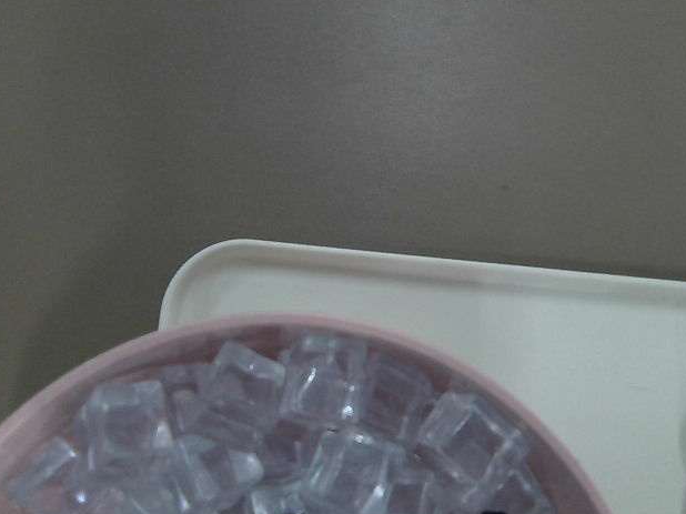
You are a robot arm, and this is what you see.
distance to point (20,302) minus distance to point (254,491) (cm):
8.1
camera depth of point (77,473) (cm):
14.8
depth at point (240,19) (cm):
25.2
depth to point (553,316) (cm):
23.7
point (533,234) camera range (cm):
24.4
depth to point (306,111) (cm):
24.7
